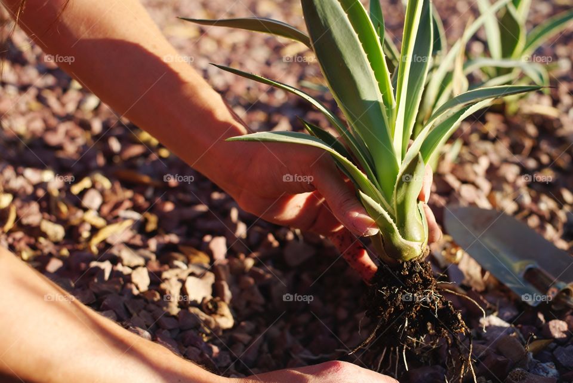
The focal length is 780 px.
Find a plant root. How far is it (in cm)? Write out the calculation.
Pixel: (414, 315)
Endpoints: (375, 276), (474, 375)
Size in pixels = sqrt((474 - 375)**2 + (375 - 276)**2) = 140 px
Real size ~ 11.4 cm
Depth = focal length * real size / size in pixels = 780 * 11.4 / 140 = 63.5 cm
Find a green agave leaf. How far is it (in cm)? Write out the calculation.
Pixel: (323, 146)
Endpoints: (227, 138), (390, 205)
Size in pixels = sqrt((390 - 227)**2 + (205 - 138)**2) = 176 px
Real size ~ 13.6 cm
Depth = focal length * real size / size in pixels = 780 * 13.6 / 176 = 60.3 cm
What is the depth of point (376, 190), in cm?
62.0
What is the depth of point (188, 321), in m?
0.688
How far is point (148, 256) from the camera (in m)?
0.757
